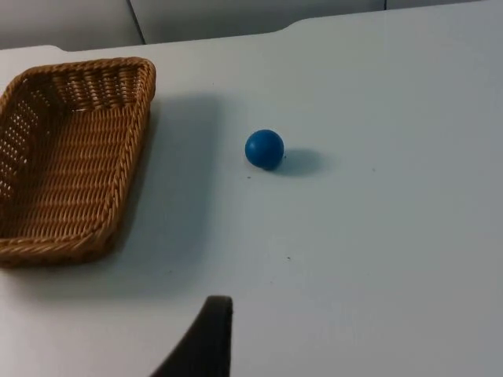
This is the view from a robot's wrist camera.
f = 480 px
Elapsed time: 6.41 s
Q: How wide does the ball at x=264, y=148 measure? (Unit: centimeters)
A: Roughly 4.4 cm.
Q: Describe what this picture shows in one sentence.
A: A brown woven basket and a small blue ball sit on a white table, with a dark gripper tip visible at the bottom edge.
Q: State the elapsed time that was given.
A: The elapsed time is 6.41 s.
Q: What depth does the camera see the ball at x=264, y=148 at? (Unit: centimeters)
A: Roughly 51.1 cm.
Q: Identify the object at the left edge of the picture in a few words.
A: A brown woven basket
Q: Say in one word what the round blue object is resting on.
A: Table
